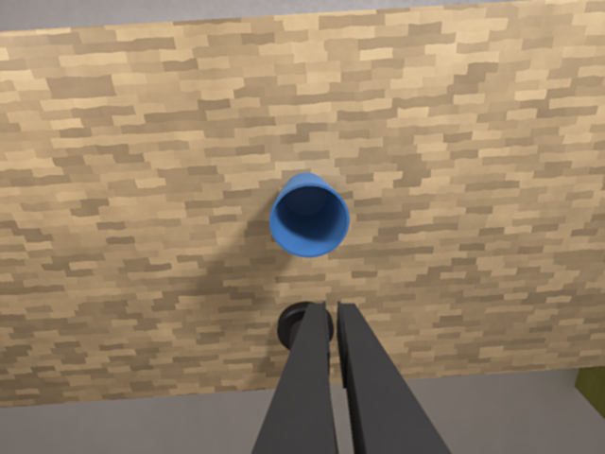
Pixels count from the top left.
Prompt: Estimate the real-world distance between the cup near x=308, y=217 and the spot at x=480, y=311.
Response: 32.9 centimeters

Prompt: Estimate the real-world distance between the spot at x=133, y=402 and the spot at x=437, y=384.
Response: 127.2 centimeters

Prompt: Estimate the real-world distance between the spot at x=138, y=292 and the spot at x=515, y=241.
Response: 57.3 centimeters

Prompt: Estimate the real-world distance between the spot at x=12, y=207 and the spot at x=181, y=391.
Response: 38.7 centimeters

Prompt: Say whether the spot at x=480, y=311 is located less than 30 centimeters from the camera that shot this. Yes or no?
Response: No

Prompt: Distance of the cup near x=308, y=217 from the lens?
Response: 50.1 centimeters

